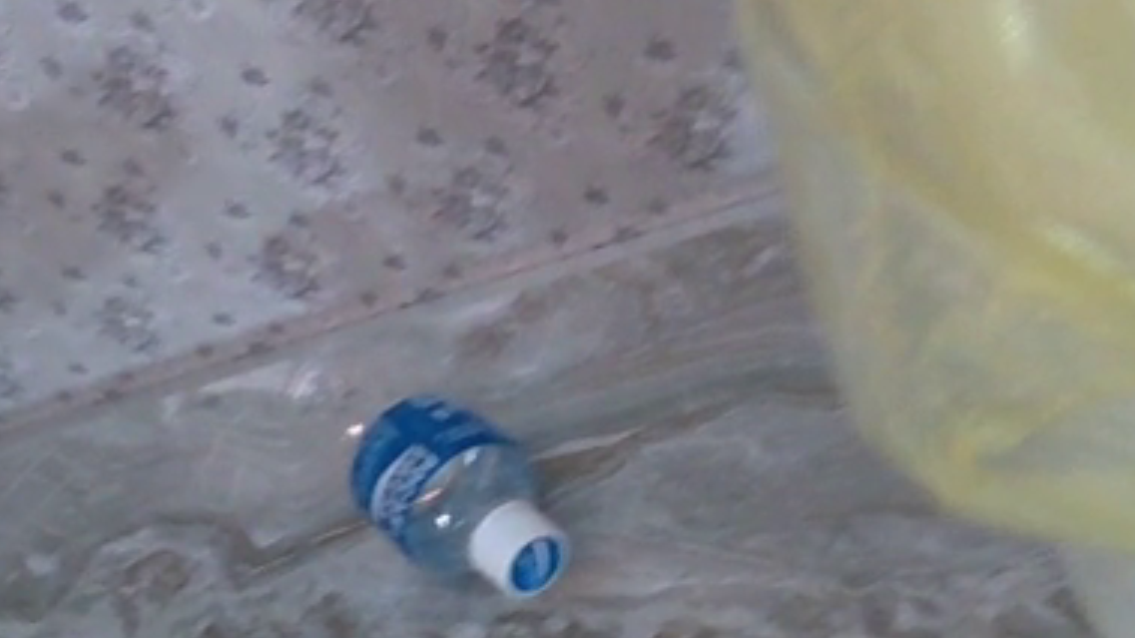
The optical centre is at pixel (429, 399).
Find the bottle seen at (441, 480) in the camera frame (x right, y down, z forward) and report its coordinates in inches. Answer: (0.2, 1.2, 17.7)
